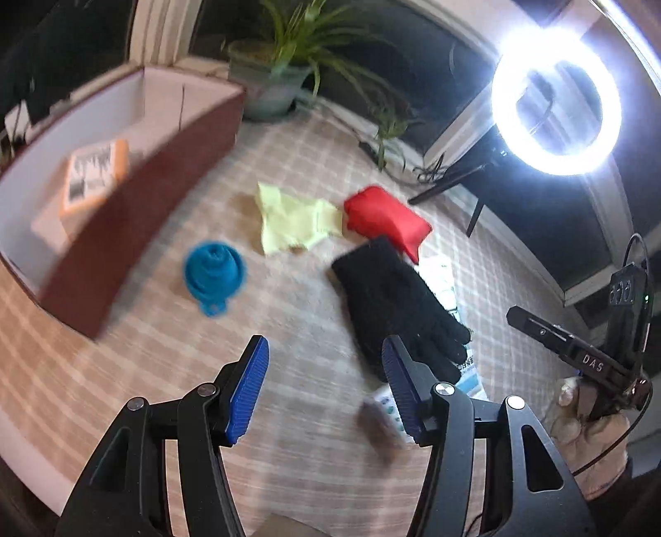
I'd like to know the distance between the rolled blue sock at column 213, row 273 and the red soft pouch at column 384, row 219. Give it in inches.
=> About 8 inches apart.
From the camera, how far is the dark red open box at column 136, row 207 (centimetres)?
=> About 16 centimetres from the camera.
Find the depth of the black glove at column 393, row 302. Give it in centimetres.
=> Around 29 centimetres.
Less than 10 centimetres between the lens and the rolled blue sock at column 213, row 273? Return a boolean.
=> False
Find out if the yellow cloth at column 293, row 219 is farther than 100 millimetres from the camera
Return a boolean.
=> True
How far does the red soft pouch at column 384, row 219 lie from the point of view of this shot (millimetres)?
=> 310 millimetres.
